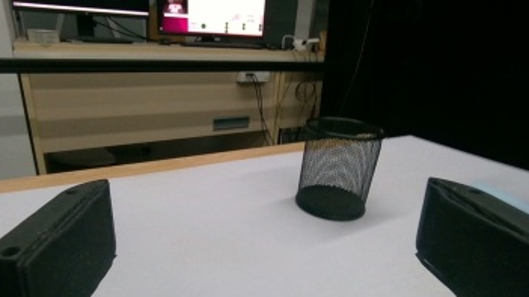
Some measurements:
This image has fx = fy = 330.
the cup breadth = 7.7 cm
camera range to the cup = 34.3 cm
